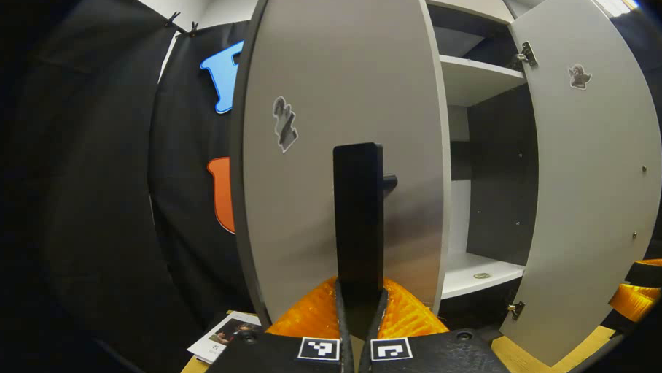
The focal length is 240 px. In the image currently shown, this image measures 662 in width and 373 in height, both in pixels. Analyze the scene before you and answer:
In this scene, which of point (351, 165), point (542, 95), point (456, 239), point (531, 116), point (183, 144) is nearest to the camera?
point (351, 165)

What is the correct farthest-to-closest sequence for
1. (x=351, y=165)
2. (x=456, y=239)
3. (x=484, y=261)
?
(x=456, y=239), (x=484, y=261), (x=351, y=165)

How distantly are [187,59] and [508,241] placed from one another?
4.173 feet

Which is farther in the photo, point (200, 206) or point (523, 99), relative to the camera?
point (200, 206)

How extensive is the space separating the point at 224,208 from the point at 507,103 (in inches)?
33.78

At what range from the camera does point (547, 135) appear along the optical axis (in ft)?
0.810

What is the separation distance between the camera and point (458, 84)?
35.1 cm

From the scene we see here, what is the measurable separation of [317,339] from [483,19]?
1.827 ft

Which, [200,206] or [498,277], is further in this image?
[200,206]

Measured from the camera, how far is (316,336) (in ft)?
0.270

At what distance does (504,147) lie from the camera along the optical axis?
0.379 metres

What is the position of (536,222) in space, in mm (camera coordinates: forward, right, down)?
(290, 358, 80)

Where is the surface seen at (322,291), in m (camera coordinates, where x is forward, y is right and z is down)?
(0.125, -0.007, 0.070)

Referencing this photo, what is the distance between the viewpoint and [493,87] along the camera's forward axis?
33.5 cm

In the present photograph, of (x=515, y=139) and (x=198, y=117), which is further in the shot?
(x=198, y=117)

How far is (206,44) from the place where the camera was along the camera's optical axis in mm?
717

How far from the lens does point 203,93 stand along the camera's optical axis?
72.6 centimetres

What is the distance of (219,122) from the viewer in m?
0.741

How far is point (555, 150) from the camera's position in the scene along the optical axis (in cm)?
23.3

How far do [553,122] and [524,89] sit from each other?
0.110m

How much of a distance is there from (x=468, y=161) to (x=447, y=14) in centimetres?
40.4

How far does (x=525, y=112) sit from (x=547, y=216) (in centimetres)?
22.1

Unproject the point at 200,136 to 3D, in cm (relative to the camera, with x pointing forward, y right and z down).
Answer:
(72.4, -47.1, -19.0)
